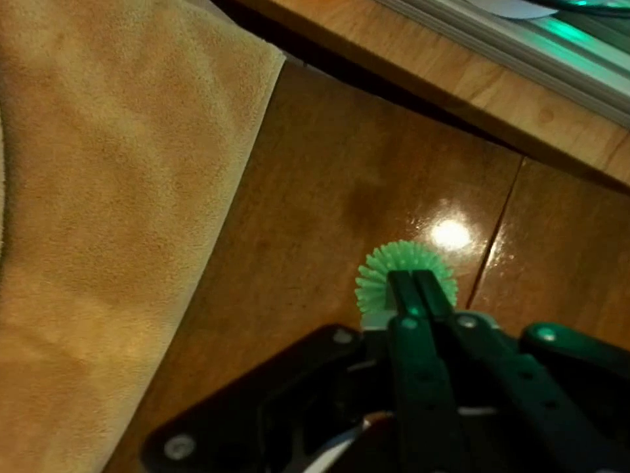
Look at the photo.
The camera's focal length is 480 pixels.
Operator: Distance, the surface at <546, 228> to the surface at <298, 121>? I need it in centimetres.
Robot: 20.8 cm.
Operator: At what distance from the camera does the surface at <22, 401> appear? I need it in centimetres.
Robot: 33.7 cm.
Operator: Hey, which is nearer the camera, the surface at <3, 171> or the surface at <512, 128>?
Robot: The surface at <3, 171>.
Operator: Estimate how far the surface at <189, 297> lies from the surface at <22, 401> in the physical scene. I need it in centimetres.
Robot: 13.1 cm.
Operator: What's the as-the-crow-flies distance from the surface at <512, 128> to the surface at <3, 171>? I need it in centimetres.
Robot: 41.3 cm.
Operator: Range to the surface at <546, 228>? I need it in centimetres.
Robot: 35.7 cm.
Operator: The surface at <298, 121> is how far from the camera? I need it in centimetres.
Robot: 38.8 cm.
